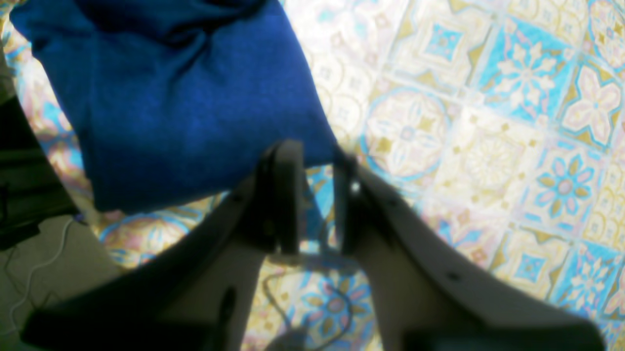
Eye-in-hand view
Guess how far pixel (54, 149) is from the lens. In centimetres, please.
Maybe 21.5 centimetres.
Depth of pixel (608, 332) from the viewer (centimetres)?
That's 30.1 centimetres.
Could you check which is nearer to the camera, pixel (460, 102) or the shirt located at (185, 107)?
Going with the shirt located at (185, 107).
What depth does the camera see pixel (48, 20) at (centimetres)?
Estimated at 18.9 centimetres.
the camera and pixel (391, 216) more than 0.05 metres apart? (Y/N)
Y
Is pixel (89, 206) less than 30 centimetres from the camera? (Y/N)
Y
